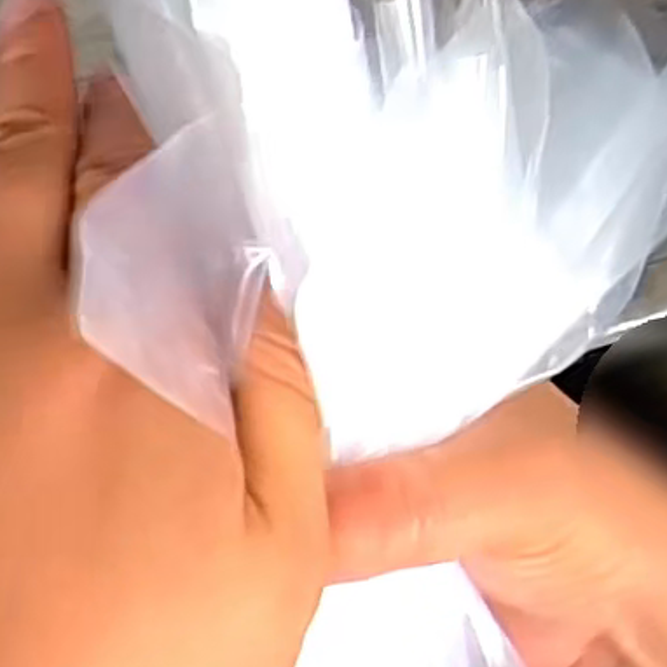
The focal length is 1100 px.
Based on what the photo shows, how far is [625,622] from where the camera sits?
0.23 metres

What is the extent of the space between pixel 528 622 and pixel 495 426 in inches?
2.04

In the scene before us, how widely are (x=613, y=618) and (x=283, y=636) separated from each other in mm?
98

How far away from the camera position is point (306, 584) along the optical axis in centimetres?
16.2

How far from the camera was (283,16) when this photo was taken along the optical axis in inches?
6.33

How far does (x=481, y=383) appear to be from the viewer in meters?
0.19

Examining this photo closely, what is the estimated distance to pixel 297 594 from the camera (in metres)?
0.16

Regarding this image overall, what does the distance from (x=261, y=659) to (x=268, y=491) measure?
0.02 meters

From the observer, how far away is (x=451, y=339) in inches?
7.51

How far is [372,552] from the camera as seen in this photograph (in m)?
0.18

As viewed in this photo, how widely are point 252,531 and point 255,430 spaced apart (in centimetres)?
1.4

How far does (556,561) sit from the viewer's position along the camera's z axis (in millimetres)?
205

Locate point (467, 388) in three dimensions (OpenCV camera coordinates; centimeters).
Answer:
(2.3, 1.0, 19.3)

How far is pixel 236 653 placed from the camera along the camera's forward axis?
0.507ft

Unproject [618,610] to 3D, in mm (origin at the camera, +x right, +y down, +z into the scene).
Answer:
(59, 57, 230)

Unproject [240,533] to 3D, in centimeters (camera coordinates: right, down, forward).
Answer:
(-1.3, 2.7, 15.2)
